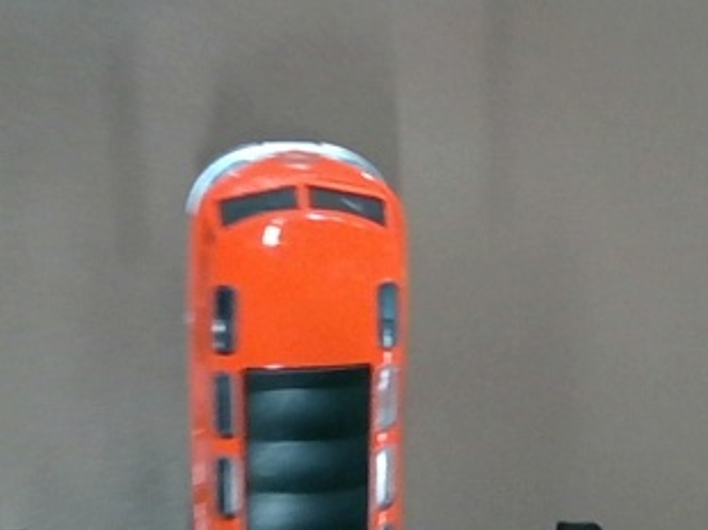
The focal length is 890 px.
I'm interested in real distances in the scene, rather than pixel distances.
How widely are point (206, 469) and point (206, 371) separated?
0.022 metres

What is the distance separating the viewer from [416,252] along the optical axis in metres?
0.236

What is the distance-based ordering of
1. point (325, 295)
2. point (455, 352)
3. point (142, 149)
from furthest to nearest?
point (455, 352) > point (142, 149) > point (325, 295)

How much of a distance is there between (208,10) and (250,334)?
85 millimetres

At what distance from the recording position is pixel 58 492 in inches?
9.21

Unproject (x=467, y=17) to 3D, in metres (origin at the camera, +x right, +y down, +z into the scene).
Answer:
(0.029, -0.065, 0.227)

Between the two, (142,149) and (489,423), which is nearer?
(142,149)

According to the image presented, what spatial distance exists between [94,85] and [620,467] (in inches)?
7.02

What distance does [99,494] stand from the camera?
23.6cm

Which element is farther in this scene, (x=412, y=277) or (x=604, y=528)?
(x=604, y=528)

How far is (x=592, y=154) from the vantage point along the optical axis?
0.239 metres

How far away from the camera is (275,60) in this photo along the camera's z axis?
0.221 m

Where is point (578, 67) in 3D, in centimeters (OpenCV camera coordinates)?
(6.0, -5.3, 23.4)

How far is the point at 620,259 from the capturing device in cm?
24.6

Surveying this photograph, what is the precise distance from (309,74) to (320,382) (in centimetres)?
8.1

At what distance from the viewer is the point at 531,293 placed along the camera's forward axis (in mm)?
243

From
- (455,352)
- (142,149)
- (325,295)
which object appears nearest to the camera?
(325,295)

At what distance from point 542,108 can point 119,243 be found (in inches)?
4.56

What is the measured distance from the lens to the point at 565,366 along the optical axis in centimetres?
24.9

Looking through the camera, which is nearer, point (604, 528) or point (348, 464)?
point (348, 464)

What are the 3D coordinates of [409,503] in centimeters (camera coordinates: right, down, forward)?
(1.6, 6.6, 25.0)

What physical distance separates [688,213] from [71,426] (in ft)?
0.577

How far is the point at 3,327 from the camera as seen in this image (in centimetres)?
22.4
